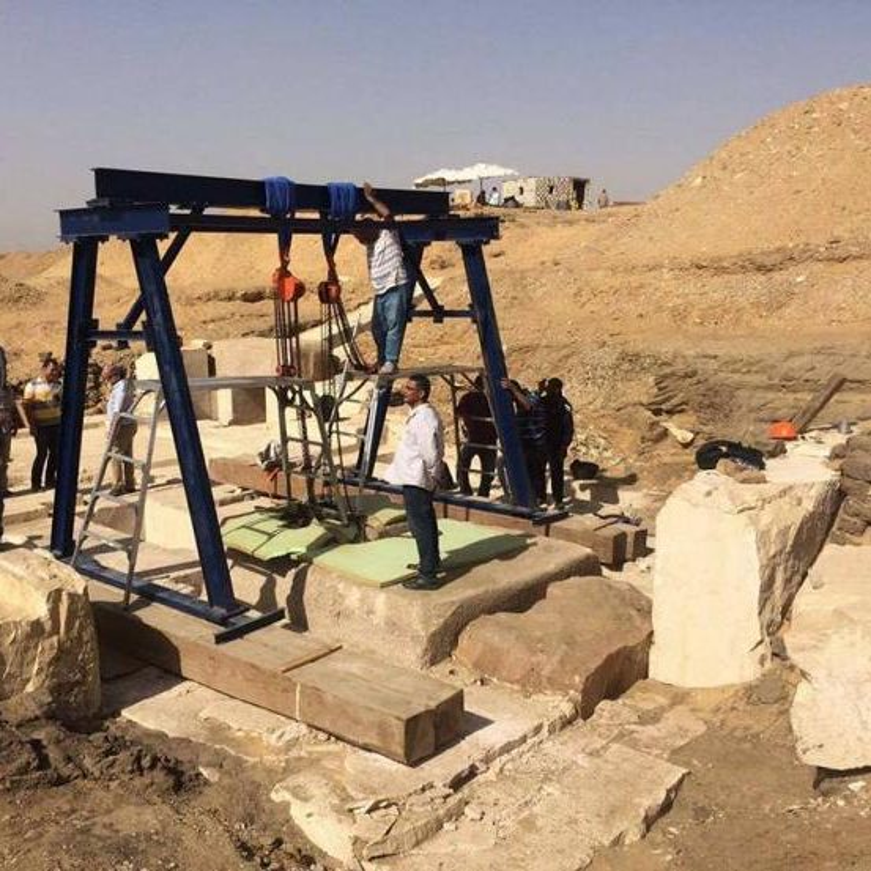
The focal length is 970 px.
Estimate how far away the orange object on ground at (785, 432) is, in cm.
1033.6
